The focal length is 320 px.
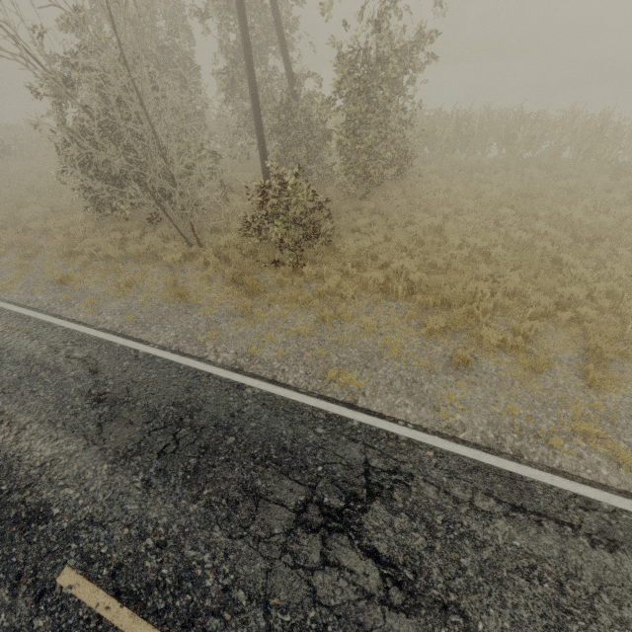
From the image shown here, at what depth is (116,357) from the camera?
23.7 feet

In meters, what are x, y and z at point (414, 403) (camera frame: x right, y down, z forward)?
(1.85, 1.65, 5.95)

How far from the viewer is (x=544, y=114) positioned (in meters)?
15.1

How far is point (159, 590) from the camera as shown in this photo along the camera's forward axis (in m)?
4.10

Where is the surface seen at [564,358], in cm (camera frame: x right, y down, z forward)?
(500, 87, 637)

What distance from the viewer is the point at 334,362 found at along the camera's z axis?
6809 millimetres

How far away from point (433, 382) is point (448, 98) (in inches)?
1037

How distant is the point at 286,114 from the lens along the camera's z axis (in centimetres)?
1170

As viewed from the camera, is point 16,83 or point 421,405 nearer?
point 421,405

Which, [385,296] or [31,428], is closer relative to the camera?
[31,428]

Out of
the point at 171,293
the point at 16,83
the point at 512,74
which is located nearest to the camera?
the point at 171,293

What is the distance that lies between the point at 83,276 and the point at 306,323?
7.67 metres

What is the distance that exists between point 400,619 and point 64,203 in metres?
18.1

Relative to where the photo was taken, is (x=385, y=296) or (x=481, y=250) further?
(x=481, y=250)

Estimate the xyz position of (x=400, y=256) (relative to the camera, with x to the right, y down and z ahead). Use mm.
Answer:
(2436, -1724, 9117)

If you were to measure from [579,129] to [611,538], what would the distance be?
16.1 meters

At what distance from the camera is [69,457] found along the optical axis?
5.52m

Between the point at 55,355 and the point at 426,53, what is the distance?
13.2m

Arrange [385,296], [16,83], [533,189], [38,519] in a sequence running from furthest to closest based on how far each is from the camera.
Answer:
[16,83]
[533,189]
[385,296]
[38,519]

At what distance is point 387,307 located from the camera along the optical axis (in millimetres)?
7902

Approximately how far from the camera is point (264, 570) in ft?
13.6

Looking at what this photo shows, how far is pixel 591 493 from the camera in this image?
4.54 metres
